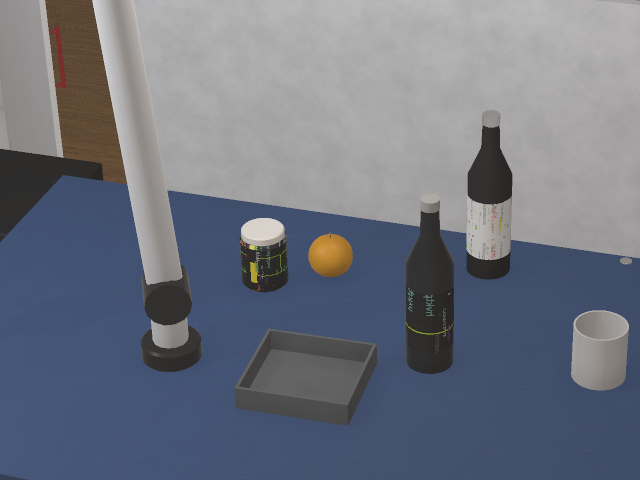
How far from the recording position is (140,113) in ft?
8.864

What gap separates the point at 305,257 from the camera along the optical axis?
321.4 centimetres

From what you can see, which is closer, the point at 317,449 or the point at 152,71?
the point at 317,449

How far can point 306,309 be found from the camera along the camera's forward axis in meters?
3.069

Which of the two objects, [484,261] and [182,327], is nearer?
[182,327]

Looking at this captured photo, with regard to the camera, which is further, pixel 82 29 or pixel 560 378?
pixel 82 29

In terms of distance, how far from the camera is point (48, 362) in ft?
9.701

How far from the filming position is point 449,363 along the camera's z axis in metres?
2.905

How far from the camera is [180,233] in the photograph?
3299 millimetres

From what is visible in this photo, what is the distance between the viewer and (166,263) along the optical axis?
2.839 m

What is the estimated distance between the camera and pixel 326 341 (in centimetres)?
292.6

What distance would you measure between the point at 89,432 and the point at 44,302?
1.285 feet

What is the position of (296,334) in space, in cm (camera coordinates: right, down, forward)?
(-3.8, 15.3, 293.6)

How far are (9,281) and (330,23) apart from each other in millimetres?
833

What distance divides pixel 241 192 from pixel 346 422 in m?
1.111

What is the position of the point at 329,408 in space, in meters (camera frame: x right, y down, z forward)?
(0.015, 0.259, 2.779)

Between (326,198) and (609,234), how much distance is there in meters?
0.589
